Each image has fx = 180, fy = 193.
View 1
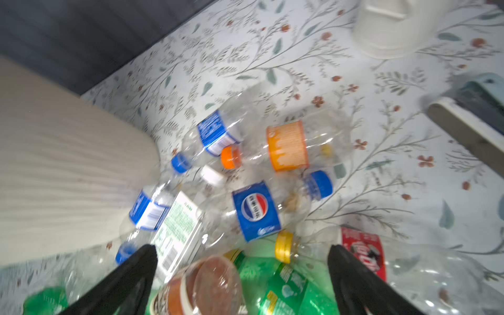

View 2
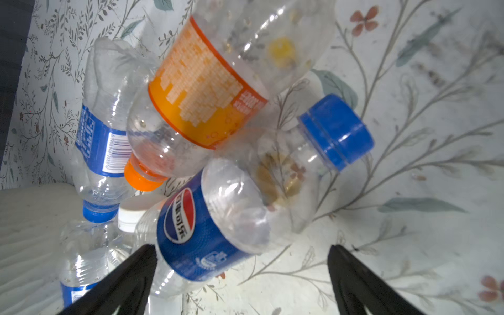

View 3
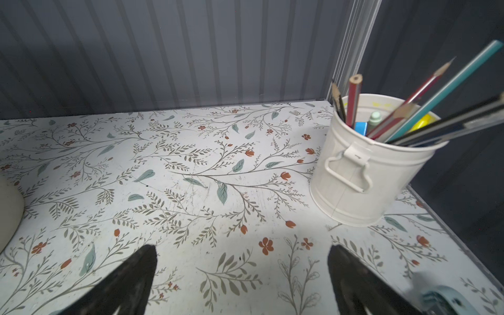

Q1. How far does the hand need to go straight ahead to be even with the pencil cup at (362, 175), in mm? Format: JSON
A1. {"estimate_mm": 73}

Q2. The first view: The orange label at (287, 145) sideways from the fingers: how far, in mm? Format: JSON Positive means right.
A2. {"right_mm": 52}

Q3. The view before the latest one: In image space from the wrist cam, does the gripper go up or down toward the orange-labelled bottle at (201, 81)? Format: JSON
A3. {"estimate": "up"}

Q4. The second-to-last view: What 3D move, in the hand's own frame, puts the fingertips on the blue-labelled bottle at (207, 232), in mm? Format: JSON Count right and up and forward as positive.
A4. {"right_mm": -15, "up_mm": 20, "forward_mm": -4}

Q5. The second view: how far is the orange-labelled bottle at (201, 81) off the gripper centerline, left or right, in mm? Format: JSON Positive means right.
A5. {"right_mm": -16}

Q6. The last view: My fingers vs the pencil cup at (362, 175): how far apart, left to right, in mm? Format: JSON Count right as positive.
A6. {"right_mm": 111}

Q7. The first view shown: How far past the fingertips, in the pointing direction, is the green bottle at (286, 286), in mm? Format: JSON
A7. {"estimate_mm": 38}

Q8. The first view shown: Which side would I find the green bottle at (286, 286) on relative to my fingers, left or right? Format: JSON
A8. {"estimate": "right"}

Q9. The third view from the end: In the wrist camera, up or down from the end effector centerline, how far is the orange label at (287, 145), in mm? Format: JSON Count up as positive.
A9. {"up_mm": 6}

